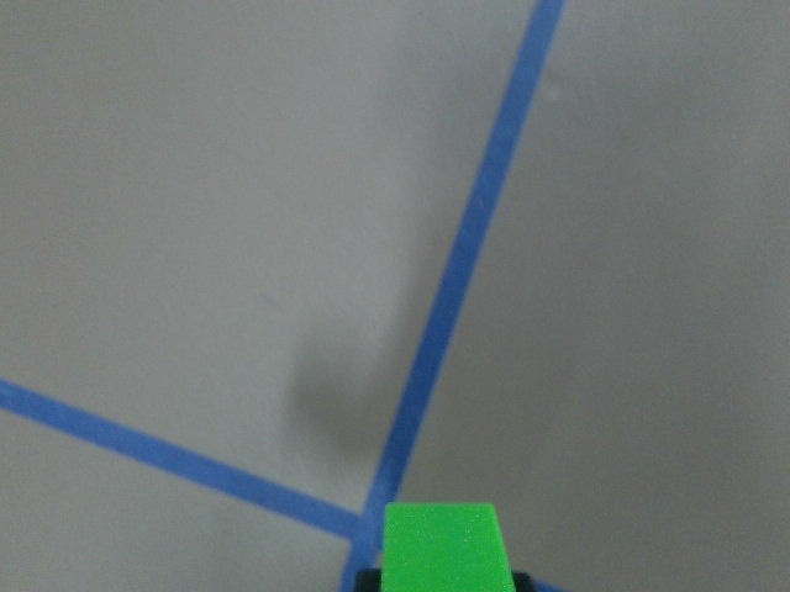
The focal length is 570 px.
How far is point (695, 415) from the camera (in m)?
0.210
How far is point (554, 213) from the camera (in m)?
0.210
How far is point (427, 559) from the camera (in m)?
0.136
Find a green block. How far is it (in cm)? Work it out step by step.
Location: (442, 548)
Endpoints: (384, 547), (504, 547)
Size in the image = 504 - 384 = 120 px
Actual size: about 2.9 cm
Distance from the camera = focal length * actual size / size in the image = 570 * 2.9 / 120 = 13.8 cm
